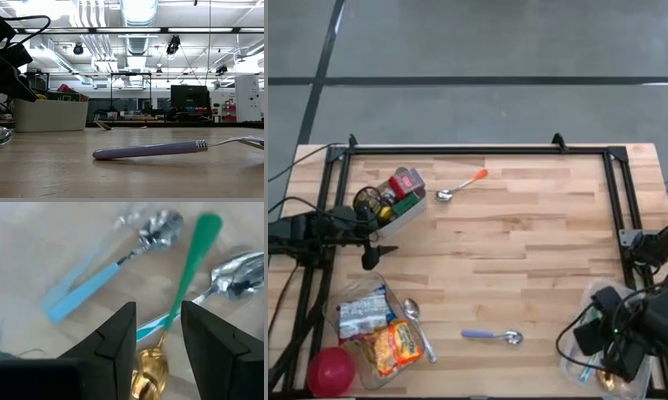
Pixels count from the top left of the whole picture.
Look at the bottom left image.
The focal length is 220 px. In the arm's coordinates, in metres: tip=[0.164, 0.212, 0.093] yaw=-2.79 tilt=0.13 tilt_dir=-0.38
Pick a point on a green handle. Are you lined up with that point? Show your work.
Green handle: at (193, 266)
Spot straight below the gripper: (164, 265)
Offset right in the image ≈ 0.028 m
Offset up in the image ≈ -0.001 m
Image right, in the arm's axes = (cos(yaw), sin(yaw)) = (cos(-2.79), sin(-2.79)) = (-0.939, -0.344)
Image up, in the arm's axes = (-sin(yaw), cos(yaw)) = (0.344, -0.939)
Move = offset right * image right + offset up * image up = 0.028 * (-0.939, -0.344) + (-0.001) * (0.344, -0.939) = (-0.027, -0.009) m
Target = tip + move = (0.164, 0.212) + (-0.027, -0.009) = (0.137, 0.203) m
Distance to move = sqrt((-0.027)^2 + (-0.009)^2) = 0.028 m
Lined up (within 0.02 m)? 0.028 >= 0.02, so no
